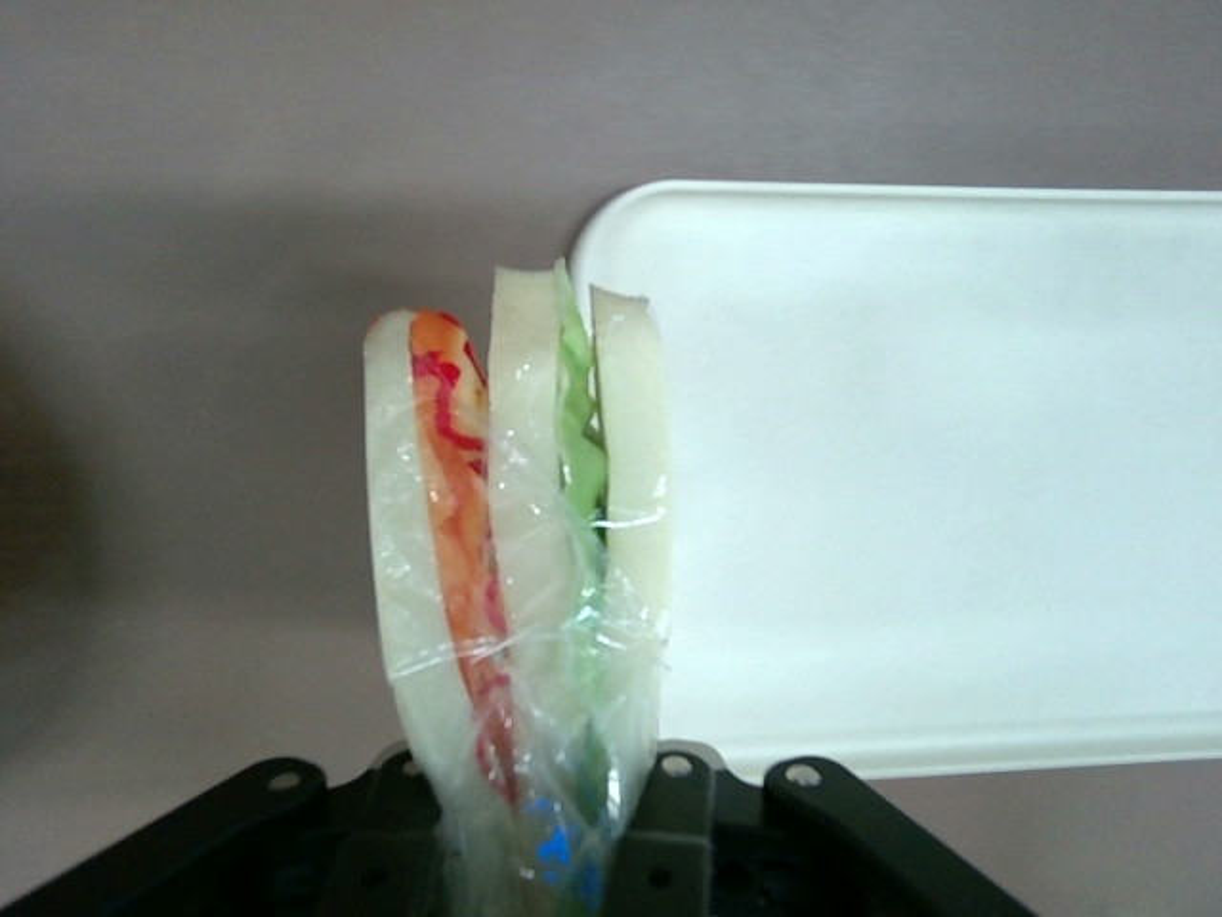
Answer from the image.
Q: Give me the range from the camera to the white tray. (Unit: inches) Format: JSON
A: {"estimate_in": 12.0}
